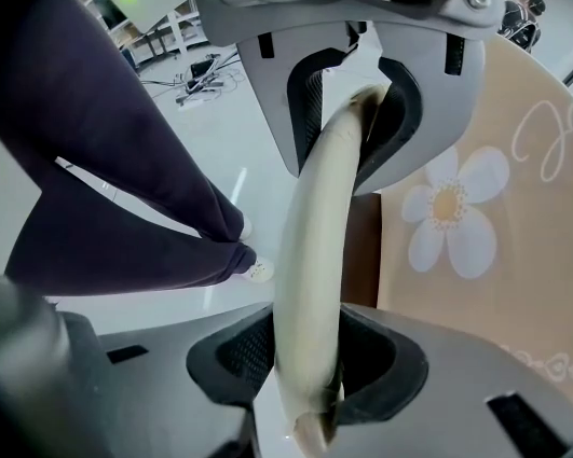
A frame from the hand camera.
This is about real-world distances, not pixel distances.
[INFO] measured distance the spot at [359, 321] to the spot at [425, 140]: 10 centimeters.
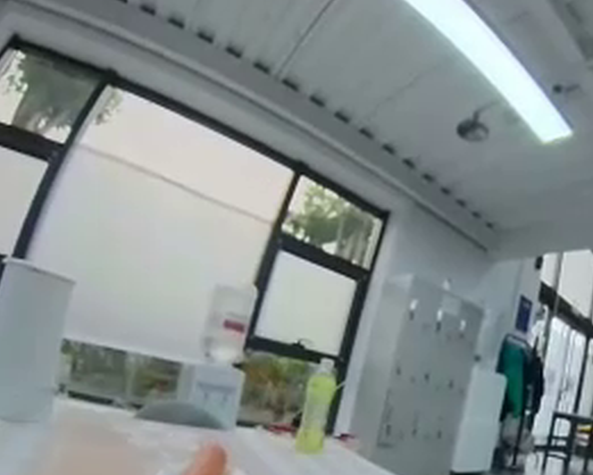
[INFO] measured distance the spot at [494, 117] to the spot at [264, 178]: 181 centimeters.
